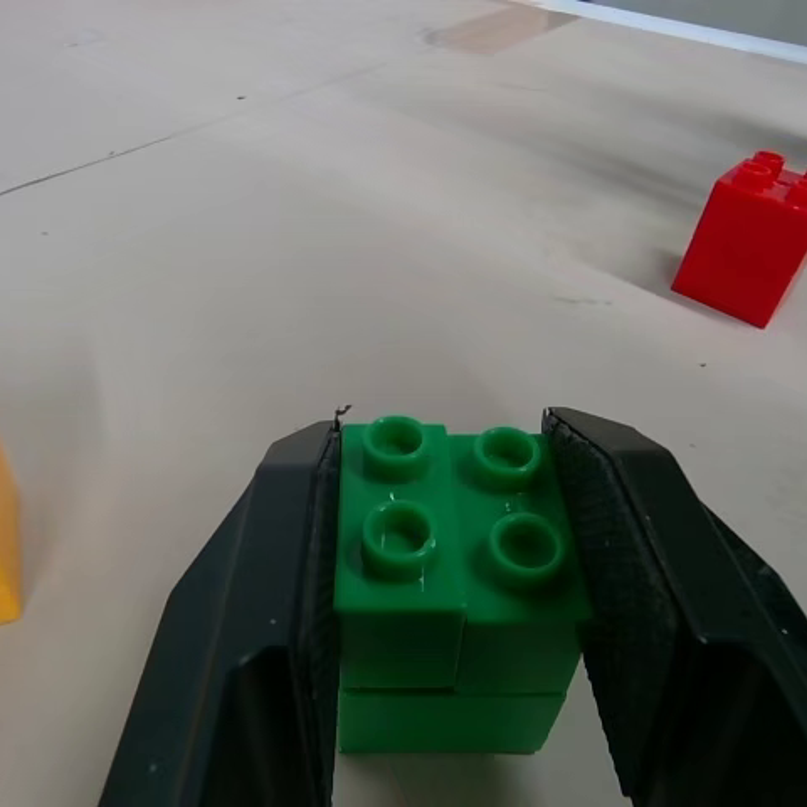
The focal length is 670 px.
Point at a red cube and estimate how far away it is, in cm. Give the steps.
Position in the image: (765, 217)
Edges: (726, 311), (787, 171)
Span in pixels = √((787 - 726)² + (311 - 171)²) = 153 px
Actual span ≈ 4.7 cm
Depth = focal length · actual span / span in pixels = 670 · 4.7 / 153 = 20.6 cm
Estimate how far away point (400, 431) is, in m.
0.094
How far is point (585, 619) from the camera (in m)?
0.075
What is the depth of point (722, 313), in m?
0.215
